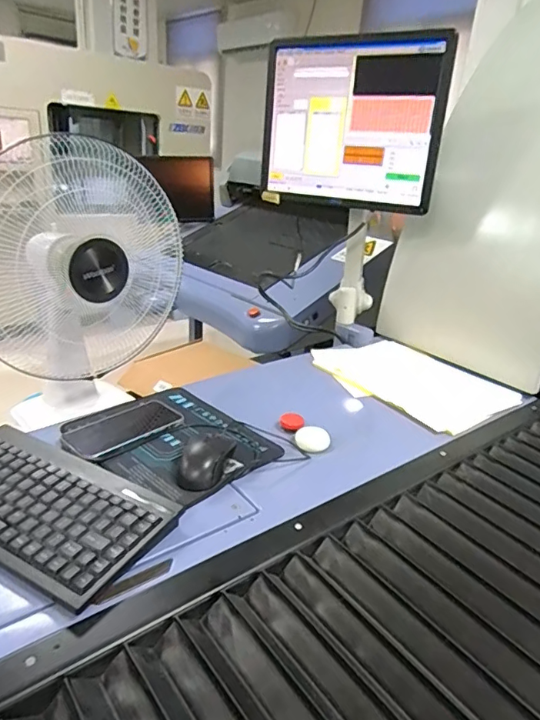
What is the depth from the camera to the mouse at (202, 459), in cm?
63.8
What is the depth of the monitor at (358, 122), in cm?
99.5
